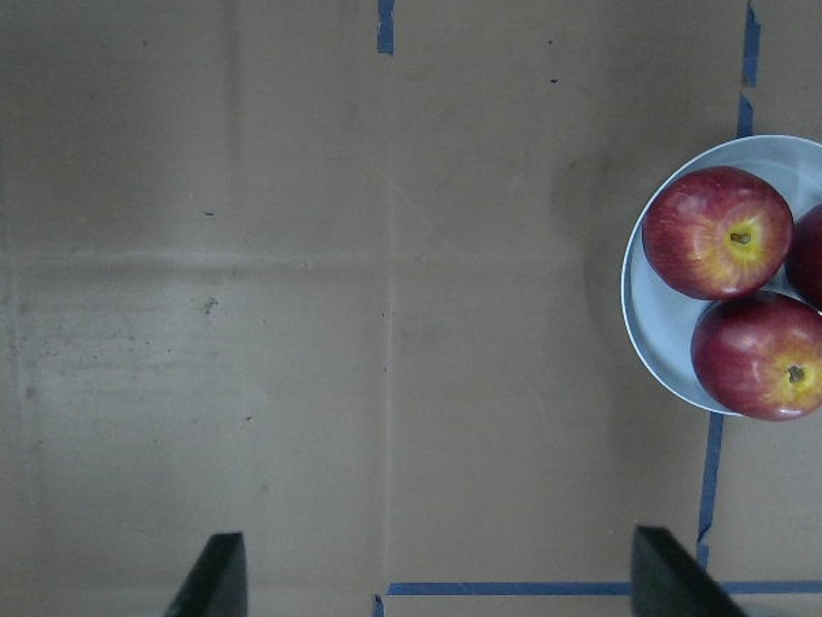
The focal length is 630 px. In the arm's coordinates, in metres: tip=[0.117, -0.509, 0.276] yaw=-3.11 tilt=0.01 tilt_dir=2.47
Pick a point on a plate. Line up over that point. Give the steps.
Plate: pixel (660, 316)
Spot straight below the gripper: (403, 362)
Offset right in the picture ≈ 0.172 m
Offset up in the picture ≈ 0.029 m
Picture right, in the arm's axes = (cos(yaw), sin(yaw)) = (cos(-3.11), sin(-3.11)) = (-1.000, -0.032)
Picture up, in the arm's axes = (-sin(yaw), cos(yaw)) = (0.032, -1.000)
Move = offset right × picture right + offset up × picture up = 0.172 × (-1.000, -0.032) + 0.029 × (0.032, -1.000) = (-0.171, -0.035) m
Goal = tip + move = (0.117, -0.509) + (-0.171, -0.035) = (-0.054, -0.544) m
Length of the move = √((-0.171)² + (-0.035)²) = 0.175 m
Lined up before moving (within 0.02 m)? 0.175 ≥ 0.02, so no
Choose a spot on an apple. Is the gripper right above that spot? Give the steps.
Apple: pixel (717, 228)
Spot straight below the gripper: (403, 362)
Offset right in the picture ≈ 0.175 m
Offset up in the picture ≈ 0.085 m
Picture right, in the arm's axes = (cos(yaw), sin(yaw)) = (cos(-3.11), sin(-3.11)) = (-1.000, -0.032)
Picture up, in the arm's axes = (-sin(yaw), cos(yaw)) = (0.032, -1.000)
Move = offset right × picture right + offset up × picture up = 0.175 × (-1.000, -0.032) + 0.085 × (0.032, -1.000) = (-0.172, -0.091) m
Goal = tip + move = (0.117, -0.509) + (-0.172, -0.091) = (-0.055, -0.600) m
Length of the move = √((-0.172)² + (-0.091)²) = 0.195 m
Lined up (within 0.02 m)? 0.195 ≥ 0.02, so no
